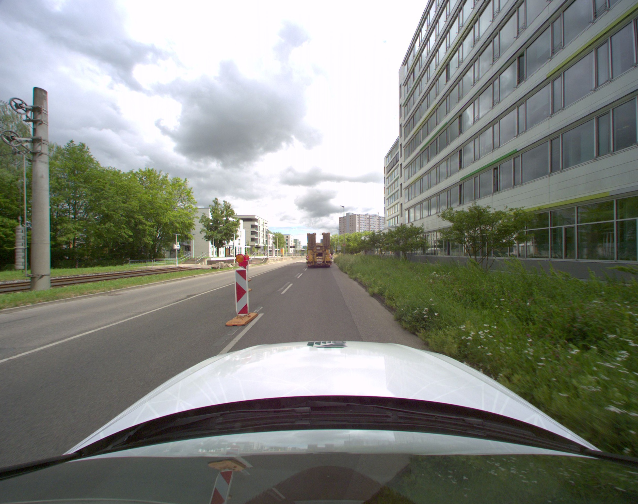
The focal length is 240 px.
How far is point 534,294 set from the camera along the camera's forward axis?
155 inches

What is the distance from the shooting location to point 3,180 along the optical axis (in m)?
25.1

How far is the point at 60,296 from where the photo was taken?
8308 millimetres

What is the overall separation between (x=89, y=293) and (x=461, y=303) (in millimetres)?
12553

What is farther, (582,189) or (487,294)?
(582,189)

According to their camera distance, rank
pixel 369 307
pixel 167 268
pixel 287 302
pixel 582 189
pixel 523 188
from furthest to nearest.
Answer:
pixel 167 268
pixel 523 188
pixel 582 189
pixel 287 302
pixel 369 307

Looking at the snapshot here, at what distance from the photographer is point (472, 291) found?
5207 millimetres

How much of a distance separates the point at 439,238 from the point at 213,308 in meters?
9.46

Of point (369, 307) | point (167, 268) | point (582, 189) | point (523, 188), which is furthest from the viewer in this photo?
point (167, 268)

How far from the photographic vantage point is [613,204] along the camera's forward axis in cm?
1070

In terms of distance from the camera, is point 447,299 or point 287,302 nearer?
point 447,299

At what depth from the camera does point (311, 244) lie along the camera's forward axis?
2321 cm

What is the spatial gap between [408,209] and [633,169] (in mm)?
26339

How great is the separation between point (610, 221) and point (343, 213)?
27.0 metres

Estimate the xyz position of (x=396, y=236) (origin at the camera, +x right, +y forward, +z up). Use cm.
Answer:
(589, 1934, 113)

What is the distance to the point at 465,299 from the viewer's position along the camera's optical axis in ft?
16.6

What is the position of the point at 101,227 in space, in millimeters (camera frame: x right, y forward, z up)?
(-27339, 29372, 2768)

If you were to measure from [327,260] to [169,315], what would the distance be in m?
17.7

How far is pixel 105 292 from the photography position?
9678 millimetres

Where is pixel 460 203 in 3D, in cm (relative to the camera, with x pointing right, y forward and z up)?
(1296, 2264, 440)

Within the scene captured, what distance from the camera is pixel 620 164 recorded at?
10458 mm

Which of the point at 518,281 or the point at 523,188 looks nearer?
the point at 518,281

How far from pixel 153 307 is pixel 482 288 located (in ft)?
28.8
